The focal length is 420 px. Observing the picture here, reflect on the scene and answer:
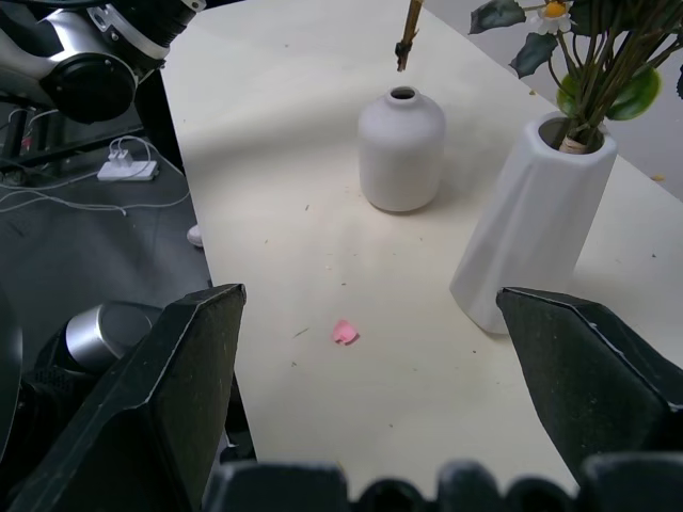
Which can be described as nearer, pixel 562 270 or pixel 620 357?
pixel 620 357

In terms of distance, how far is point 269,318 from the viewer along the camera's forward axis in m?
0.317

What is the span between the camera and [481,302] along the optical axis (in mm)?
284

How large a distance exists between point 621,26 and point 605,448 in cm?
18.1

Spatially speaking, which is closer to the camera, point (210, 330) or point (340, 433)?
point (210, 330)

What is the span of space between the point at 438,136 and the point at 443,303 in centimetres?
12.9

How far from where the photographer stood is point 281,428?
0.265m

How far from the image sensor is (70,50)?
30.3 centimetres

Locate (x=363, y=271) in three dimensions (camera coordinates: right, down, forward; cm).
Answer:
(2.2, 1.3, 33.9)

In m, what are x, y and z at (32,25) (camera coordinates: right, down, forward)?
(-0.216, -0.165, 0.297)

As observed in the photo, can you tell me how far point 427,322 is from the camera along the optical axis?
307 millimetres

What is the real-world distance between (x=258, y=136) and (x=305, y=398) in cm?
29.7

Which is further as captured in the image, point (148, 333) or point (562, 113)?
point (562, 113)

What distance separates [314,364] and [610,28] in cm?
24.4

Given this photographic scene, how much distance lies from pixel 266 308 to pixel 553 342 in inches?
10.23

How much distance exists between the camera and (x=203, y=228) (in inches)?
14.85

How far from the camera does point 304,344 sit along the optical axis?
30.1cm

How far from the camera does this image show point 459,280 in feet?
0.972

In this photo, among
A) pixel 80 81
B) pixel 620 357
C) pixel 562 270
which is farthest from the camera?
pixel 80 81

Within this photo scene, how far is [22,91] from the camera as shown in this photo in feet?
1.010

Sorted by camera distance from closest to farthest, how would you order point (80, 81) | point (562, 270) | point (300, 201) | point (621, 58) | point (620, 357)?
point (620, 357)
point (621, 58)
point (562, 270)
point (80, 81)
point (300, 201)

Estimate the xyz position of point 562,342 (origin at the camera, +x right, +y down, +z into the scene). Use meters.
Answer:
(0.042, 0.016, 0.078)

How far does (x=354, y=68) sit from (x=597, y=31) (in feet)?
1.283
